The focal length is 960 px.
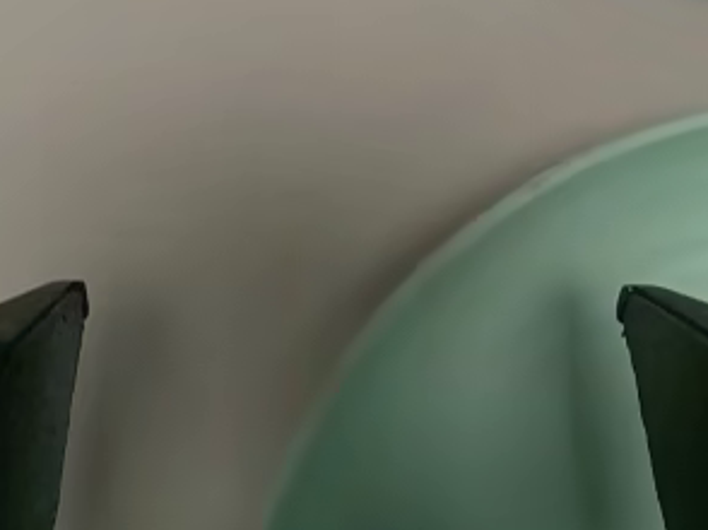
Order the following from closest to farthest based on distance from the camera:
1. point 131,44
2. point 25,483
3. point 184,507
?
point 25,483
point 184,507
point 131,44

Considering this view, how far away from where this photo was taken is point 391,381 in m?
0.152

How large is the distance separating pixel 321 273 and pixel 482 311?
0.088ft

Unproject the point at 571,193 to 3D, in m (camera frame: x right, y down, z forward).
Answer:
(0.036, -0.012, 0.162)

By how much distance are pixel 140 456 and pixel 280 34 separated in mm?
78

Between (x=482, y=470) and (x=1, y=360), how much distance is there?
82mm

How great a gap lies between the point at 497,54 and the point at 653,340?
73mm

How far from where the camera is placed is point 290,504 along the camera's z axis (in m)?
0.147

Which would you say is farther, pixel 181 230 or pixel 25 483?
pixel 181 230

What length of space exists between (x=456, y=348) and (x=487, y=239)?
0.062 ft

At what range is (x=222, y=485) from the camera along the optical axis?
148 mm

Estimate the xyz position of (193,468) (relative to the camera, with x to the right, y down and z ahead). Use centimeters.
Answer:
(-2.5, 3.2, 14.8)

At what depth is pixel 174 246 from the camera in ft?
0.520

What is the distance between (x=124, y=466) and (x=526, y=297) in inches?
2.75

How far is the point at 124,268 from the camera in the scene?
15.7cm

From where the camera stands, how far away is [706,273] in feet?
0.524

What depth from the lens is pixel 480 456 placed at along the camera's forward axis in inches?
5.91

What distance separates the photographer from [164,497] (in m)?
0.147

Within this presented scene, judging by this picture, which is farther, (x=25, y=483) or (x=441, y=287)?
(x=441, y=287)

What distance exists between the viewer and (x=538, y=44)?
17.1 centimetres

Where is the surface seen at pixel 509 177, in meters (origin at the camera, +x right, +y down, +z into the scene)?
(0.026, -0.015, 0.164)

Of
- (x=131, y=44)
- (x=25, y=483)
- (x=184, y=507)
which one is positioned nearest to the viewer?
(x=25, y=483)
